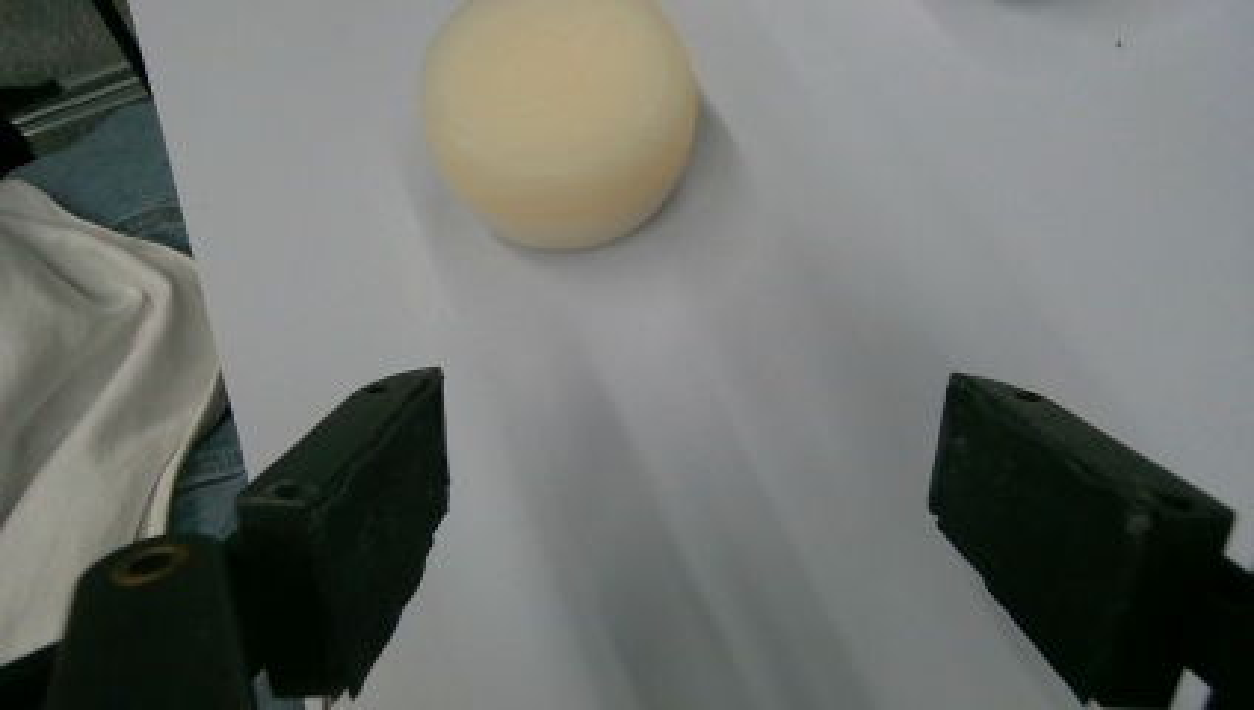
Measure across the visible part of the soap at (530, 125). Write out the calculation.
True span ≈ 6.1 cm
Edge pixels: (424, 125), (693, 125)
Span in pixels = 693 − 424 = 269 px
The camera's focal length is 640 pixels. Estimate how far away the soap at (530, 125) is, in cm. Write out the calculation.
Distance from the camera = focal length × true span / span in pixels = 640 × 6.1 / 269 = 14.5 cm
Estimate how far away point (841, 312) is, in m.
0.15
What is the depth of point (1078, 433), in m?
0.08
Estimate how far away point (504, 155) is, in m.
0.14
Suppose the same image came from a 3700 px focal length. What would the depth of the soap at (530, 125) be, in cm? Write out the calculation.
Distance from the camera = focal length × true span / span in pixels = 3700 × 6.1 / 269 = 83.9 cm
